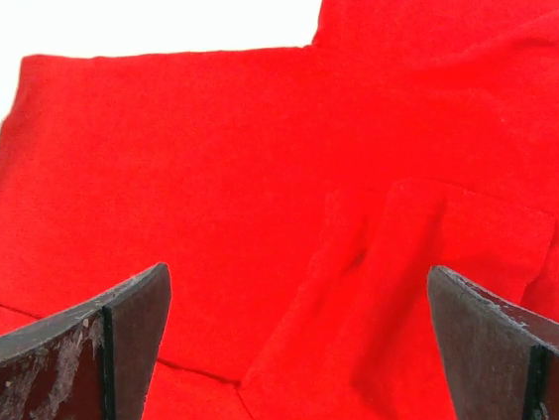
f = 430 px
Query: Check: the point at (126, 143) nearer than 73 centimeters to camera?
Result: Yes.
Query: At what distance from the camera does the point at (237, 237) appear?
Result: About 32.7 centimeters.
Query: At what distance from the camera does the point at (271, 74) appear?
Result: About 35.9 centimeters.
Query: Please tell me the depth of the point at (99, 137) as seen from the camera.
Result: About 42.9 centimeters.
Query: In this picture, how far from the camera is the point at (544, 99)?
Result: About 25.6 centimeters.
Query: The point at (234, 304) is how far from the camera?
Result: About 31.2 centimeters.
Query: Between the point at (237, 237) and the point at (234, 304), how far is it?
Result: About 4.9 centimeters.
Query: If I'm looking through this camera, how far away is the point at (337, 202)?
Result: About 29.9 centimeters.
